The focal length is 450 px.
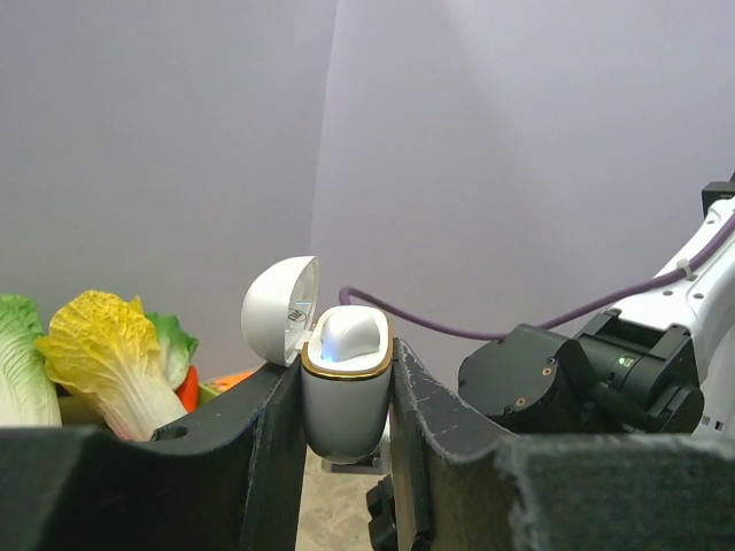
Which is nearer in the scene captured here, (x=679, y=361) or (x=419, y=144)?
(x=679, y=361)

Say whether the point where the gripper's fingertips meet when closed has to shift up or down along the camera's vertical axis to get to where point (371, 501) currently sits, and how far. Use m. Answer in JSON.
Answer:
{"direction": "down", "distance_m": 0.123}

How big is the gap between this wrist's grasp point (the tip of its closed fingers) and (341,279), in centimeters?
86.7

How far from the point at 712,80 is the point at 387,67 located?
1.850ft

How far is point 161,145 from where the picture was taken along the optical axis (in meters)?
0.71

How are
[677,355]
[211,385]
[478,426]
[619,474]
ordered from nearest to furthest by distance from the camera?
[619,474], [478,426], [677,355], [211,385]

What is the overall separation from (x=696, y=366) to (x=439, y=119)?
0.69 m

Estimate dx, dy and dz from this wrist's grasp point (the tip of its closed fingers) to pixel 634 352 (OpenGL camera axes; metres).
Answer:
(0.174, -0.023, -0.134)

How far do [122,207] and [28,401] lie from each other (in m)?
0.35

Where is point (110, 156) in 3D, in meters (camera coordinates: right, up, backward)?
(-0.389, 0.180, -0.653)

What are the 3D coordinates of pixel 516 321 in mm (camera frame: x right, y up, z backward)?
(252, -76, -798)

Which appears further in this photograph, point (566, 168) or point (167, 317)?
point (566, 168)

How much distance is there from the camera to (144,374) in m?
0.50

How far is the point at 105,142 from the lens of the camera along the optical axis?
0.64 metres

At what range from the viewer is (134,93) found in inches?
26.14

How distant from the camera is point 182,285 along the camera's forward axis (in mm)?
794

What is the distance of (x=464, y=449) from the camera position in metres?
0.07

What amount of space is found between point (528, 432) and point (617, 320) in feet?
0.45

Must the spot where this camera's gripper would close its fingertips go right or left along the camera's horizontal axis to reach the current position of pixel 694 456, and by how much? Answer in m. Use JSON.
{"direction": "right", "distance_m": 0.032}

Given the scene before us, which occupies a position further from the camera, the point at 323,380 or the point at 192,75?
the point at 192,75

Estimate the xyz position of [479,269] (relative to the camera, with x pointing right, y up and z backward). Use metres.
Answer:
(0.195, 0.019, -0.834)

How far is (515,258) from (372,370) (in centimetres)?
74.1

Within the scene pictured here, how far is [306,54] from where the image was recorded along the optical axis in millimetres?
937

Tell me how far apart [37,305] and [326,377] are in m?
0.68

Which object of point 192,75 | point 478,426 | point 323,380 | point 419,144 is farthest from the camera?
point 419,144

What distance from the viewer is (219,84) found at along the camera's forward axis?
780 millimetres

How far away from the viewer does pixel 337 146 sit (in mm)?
1004
